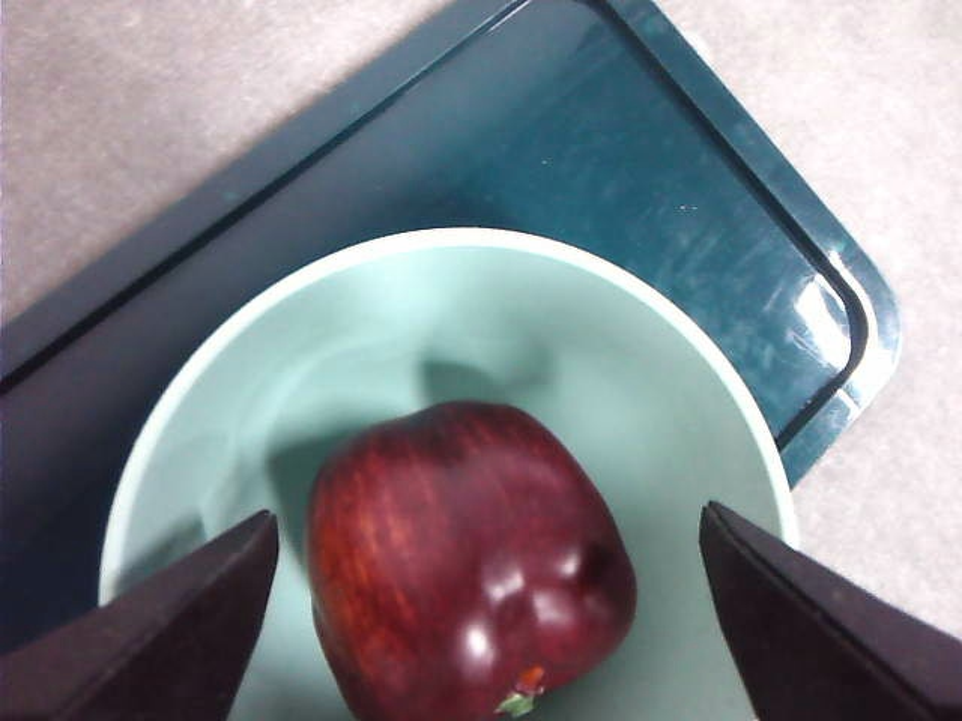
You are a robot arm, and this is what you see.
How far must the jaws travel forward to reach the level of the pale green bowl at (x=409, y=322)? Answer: Approximately 5 centimeters.
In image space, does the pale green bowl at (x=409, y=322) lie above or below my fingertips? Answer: Above.
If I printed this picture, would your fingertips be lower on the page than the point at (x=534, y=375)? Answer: Yes.
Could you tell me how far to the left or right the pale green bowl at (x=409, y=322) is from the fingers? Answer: Left by 2 centimeters.
